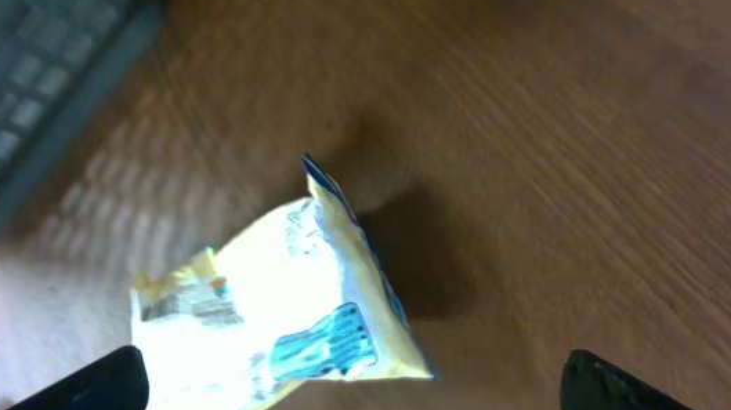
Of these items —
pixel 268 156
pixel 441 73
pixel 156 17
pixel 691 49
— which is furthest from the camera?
pixel 156 17

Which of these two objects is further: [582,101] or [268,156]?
[268,156]

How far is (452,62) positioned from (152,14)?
284 mm

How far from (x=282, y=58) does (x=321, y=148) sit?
88mm

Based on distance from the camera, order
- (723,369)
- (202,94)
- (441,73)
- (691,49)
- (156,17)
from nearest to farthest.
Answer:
(723,369), (691,49), (441,73), (202,94), (156,17)

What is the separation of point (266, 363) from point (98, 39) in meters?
0.319

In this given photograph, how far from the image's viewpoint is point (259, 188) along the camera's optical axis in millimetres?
328

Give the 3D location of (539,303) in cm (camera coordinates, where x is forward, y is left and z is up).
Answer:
(24.0, -9.2, -5.2)

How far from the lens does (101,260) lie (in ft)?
1.227

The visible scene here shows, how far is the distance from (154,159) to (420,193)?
0.781 ft

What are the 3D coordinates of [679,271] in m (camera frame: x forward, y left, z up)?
(0.221, -0.153, -0.032)

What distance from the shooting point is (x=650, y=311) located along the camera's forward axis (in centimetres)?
22.1

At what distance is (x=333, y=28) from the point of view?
336 mm

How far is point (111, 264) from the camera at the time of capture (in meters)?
0.368

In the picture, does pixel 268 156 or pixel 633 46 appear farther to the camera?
pixel 268 156

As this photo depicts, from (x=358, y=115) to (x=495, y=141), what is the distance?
9.5 centimetres

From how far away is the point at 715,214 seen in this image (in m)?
0.220

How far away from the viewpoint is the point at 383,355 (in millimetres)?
211

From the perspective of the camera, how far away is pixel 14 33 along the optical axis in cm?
32.8

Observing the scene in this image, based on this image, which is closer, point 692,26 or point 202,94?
point 692,26

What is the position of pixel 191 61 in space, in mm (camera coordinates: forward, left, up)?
(386, 152, 125)

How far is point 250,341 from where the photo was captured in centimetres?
24.8

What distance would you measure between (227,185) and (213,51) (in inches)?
4.91
